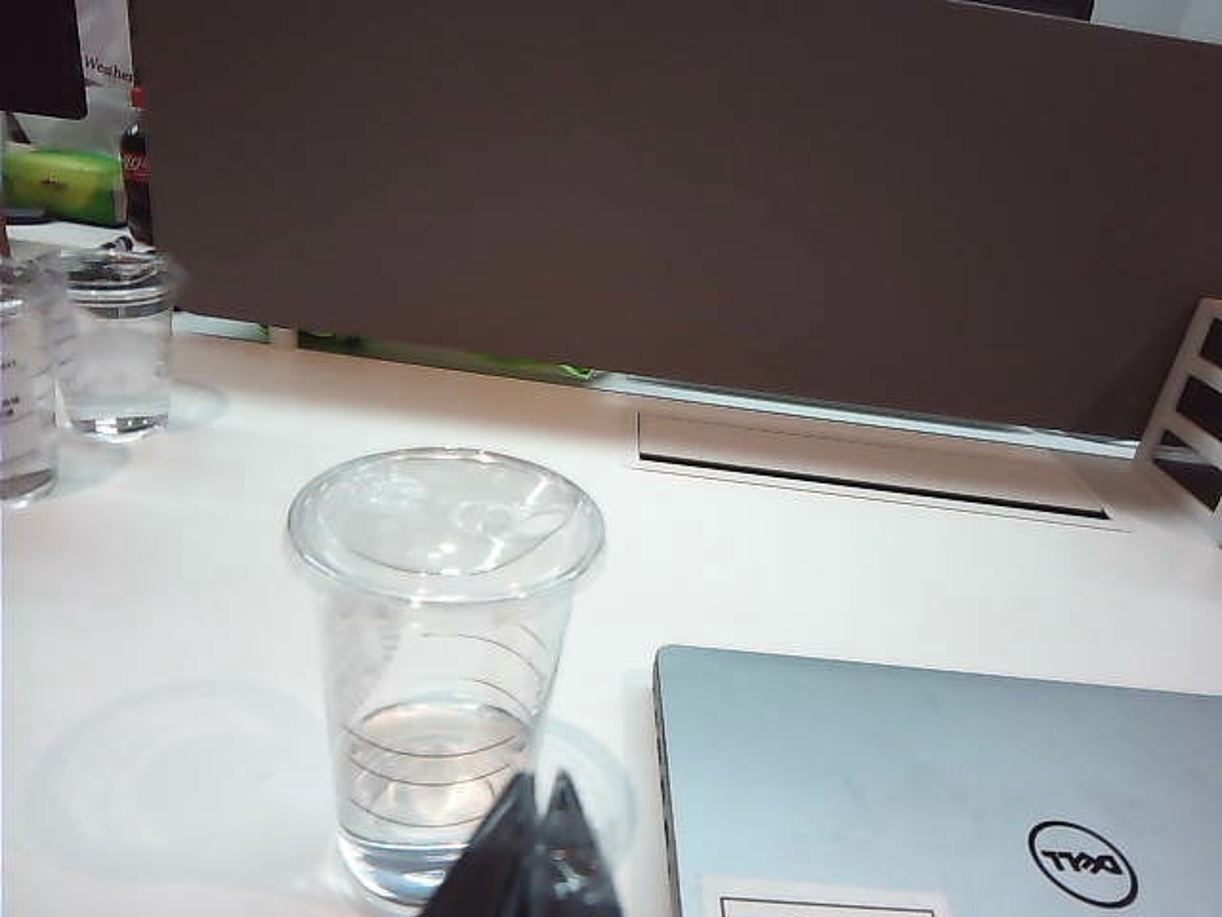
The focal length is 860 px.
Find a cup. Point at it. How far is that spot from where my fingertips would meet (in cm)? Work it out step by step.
Where the fingertips would meet: at (542, 808), depth ≈ 9.5 cm
Cup: at (111, 344), depth ≈ 54.6 cm
Ahead = object depth - fingertip depth = 54.6 - 9.5 = 45.1 cm
Right of the fingertips ≈ -31.4 cm
Down from the fingertips ≈ -11.1 cm
Distance = √(ahead² + right² + down²) = √(45.1² + (-31.4)² + (-11.1)²) = 56.1 cm
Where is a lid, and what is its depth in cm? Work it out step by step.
Position in the image: (422, 526)
Opposite edges: (289, 527), (602, 527)
Apparent span = 602 - 289 = 313 px
Physical span ≈ 9.1 cm
Depth = focal length × physical span / apparent span = 860 × 9.1 / 313 = 25.0 cm
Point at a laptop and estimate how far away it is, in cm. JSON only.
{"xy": [833, 788], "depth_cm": 35.4}
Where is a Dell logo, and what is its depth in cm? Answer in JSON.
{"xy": [1079, 860], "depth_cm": 33.8}
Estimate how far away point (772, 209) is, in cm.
69.1
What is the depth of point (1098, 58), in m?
0.633
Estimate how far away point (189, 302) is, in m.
0.743
